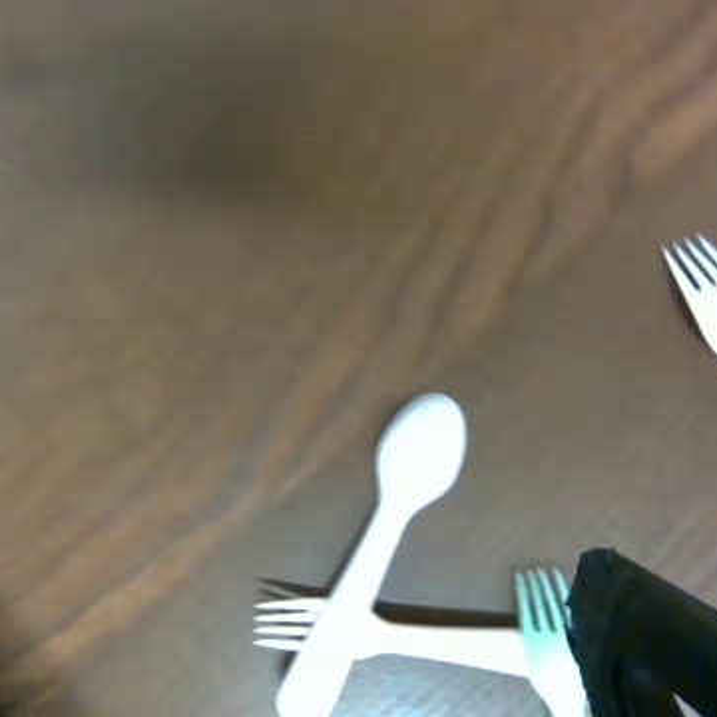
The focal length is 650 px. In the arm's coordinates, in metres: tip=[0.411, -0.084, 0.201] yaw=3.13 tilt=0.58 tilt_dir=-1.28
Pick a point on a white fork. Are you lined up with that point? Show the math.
White fork: pixel (482, 648)
Going straight down, the gripper lands at: (351, 485)
Error right in the image ~ 0.058 m
Error up in the image ~ -0.069 m
Image right, in the arm's axes = (cos(yaw), sin(yaw)) = (cos(3.13), sin(3.13)) = (-1.000, 0.012)
Image up, in the arm's axes = (-sin(yaw), cos(yaw)) = (-0.012, -1.000)
Move = error right * image right + error up * image up = 0.058 * (-1.000, 0.012) + (-0.069) * (-0.012, -1.000) = (-0.057, 0.070) m
Target = tip + move = (0.411, -0.084) + (-0.057, 0.070) = (0.354, -0.014) m
Length of the move = sqrt((-0.057)**2 + 0.070**2) = 0.090 m
Lined up (within 0.02 m)? 0.090 >= 0.02, so no
